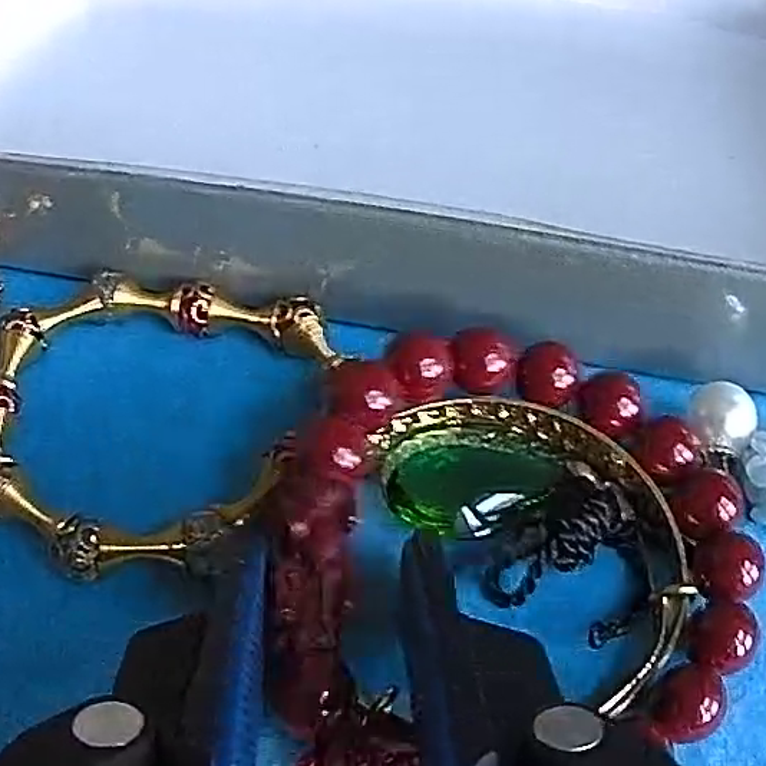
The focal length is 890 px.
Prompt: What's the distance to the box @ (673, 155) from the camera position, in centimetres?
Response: It's 20.8 cm away.

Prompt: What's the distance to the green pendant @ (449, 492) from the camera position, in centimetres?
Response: It's 13.4 cm away.

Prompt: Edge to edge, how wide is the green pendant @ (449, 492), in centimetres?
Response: It's about 1.4 cm across.

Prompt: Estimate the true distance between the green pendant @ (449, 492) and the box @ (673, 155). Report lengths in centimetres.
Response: Around 12.3 cm, point to point.

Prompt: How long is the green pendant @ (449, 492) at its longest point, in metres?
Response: My estimate is 0.025 m.

